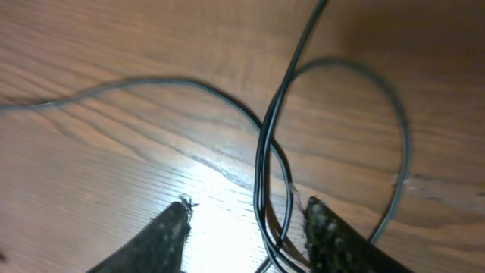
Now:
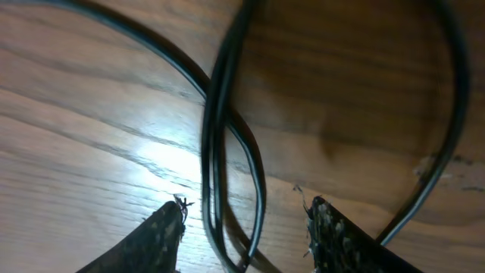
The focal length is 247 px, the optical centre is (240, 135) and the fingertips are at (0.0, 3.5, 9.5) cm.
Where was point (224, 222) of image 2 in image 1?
[266, 214]
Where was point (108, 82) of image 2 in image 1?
[208, 123]
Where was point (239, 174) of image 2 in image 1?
[277, 180]
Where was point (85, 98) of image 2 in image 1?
[194, 131]
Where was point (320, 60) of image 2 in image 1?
[324, 113]
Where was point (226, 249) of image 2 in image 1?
[267, 235]
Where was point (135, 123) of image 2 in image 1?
[219, 146]
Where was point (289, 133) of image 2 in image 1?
[308, 155]
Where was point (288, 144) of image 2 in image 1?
[308, 162]
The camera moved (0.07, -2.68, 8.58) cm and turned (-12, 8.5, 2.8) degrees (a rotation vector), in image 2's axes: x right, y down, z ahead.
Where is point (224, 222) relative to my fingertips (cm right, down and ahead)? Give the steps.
Match in image 1: (266, 214)
Lens distortion: small
Corrected for the turn = (266, 214) rotated by (12, -8.5, -2.8) degrees = (231, 159)
Parallax in y = 159 - 222 = -63 px
Pixels from centre = 159 - 135 = 24 px
Depth = (focal length · move down - pixels from centre · move ahead) / parallax = (247 · (-2.68) - 24 · 8.58) / (-63) = (-661.96 - 205.92) / (-63) = -867.88 / (-63) = 13.8 cm
Right of the camera = (x - centre x) · depth / focal length = (224 - 240) · 13.8 / 247 = -0.9 cm
Down from the camera = (y - centre y) · depth / focal length = (222 - 135) · 13.8 / 247 = 4.9 cm
From the fingertips = (right, down, depth) - fingertips = (-0.9, 4.9, 13.8) - (0.0, 3.5, 9.5) = (-0.9, 1.4, 4.3) cm
If I closed now, would that point be between the fingertips? no
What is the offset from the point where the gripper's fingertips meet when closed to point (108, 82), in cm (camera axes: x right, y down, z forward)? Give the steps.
Match in image 1: (208, 123)
Lens distortion: small
Corrected for the turn = (208, 123) rotated by (12, -8.5, -2.8) degrees = (166, 71)
Parallax in x = 166 - 108 = 58 px
Pixels from centre = 166 - 240 = -74 px
Depth = (focal length · move right - pixels from centre · move ahead) / parallax = (247 · 0.07 - (-74) · 8.58) / 58 = (17.29 - (-634.92)) / 58 = 652.21 / 58 = 11.2 cm
Right of the camera = (x - centre x) · depth / focal length = (108 - 240) · 11.2 / 247 = -6.0 cm
Down from the camera = (y - centre y) · depth / focal length = (82 - 135) · 11.2 / 247 = -2.4 cm
From the fingertips = (right, down, depth) - fingertips = (-6.0, -2.4, 11.2) - (0.0, 3.5, 9.5) = (-6.0, -5.9, 1.7) cm
If I closed now, would that point be between the fingertips? no
